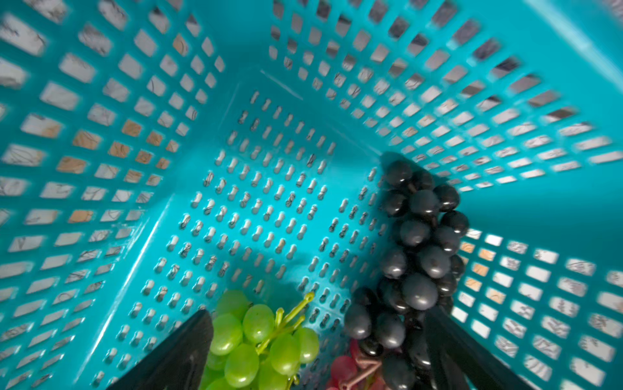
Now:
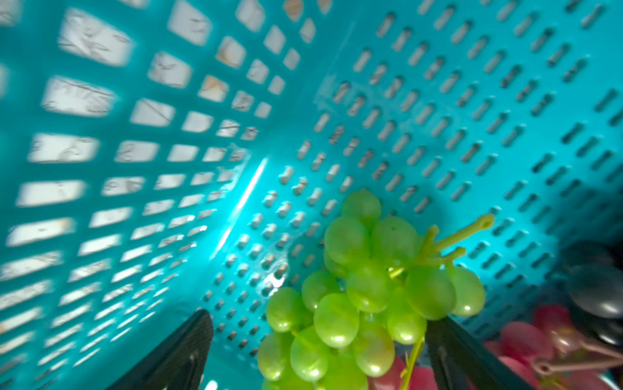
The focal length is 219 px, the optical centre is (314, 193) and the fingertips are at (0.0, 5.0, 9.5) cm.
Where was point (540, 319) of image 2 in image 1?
[350, 350]
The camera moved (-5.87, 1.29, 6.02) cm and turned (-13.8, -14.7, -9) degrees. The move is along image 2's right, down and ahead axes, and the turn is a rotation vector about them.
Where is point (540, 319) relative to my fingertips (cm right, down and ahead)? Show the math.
Same point in image 1: (350, 350)
Lens distortion: small
With the camera's turn undone = (350, 350) rotated by (13.8, 14.7, 9) degrees = (382, 295)
Shift in x = 382 - 540 = -158 px
Pixels from centre = 382 - 314 = 68 px
Depth = (focal length * move right - pixels from centre * move ahead) / shift = (219 * (-5.87) - 68 * 6.02) / (-158) = (-1285.53 - 409.36) / (-158) = -1694.89 / (-158) = 10.7 cm
Right of the camera ≈ 11.1 cm
Down from the camera ≈ 5.7 cm
From the fingertips = (right, down, depth) - fingertips = (11.1, 5.7, 10.7) - (0.0, 5.0, 9.5) = (11.1, 0.7, 1.2) cm
Between the fingers? no
